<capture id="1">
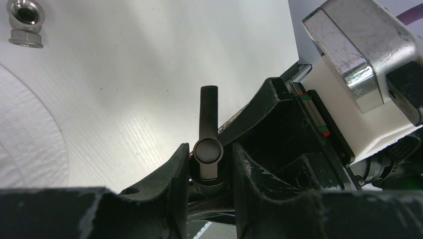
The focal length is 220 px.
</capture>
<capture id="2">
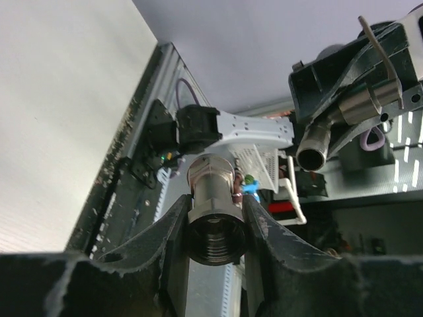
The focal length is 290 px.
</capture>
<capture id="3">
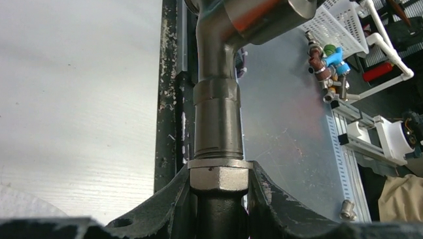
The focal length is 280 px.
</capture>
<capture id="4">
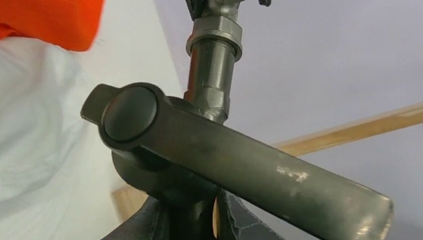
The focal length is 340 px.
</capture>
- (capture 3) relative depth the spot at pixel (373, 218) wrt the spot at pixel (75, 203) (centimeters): 52.7
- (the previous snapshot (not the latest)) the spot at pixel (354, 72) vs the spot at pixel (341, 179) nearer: spot at pixel (341, 179)
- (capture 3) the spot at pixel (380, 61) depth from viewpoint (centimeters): 394.7
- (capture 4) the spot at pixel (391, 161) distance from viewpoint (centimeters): 60.9
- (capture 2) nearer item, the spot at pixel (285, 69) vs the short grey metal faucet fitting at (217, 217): short grey metal faucet fitting at (217, 217)
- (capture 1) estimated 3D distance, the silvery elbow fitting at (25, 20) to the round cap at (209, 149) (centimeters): 21.4
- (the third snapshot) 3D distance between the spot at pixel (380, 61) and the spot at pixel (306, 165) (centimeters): 412.2
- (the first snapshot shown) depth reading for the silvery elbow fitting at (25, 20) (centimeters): 19.7
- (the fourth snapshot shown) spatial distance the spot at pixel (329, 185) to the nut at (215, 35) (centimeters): 8.5
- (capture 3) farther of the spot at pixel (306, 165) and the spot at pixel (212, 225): spot at pixel (306, 165)
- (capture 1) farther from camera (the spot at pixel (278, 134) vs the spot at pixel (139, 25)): spot at pixel (139, 25)
